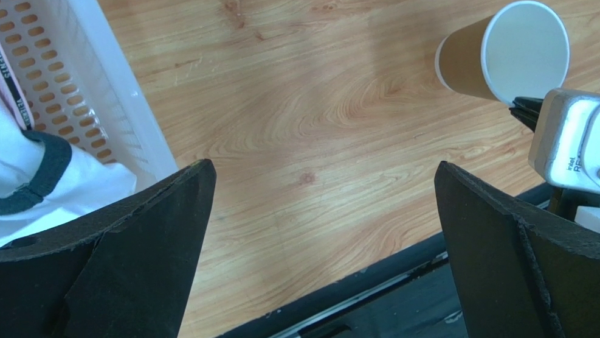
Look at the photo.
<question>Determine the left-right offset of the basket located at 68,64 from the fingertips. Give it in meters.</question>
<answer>0.20 m left</answer>
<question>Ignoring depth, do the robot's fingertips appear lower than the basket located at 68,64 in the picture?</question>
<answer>yes</answer>
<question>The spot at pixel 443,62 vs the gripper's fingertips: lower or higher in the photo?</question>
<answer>higher</answer>
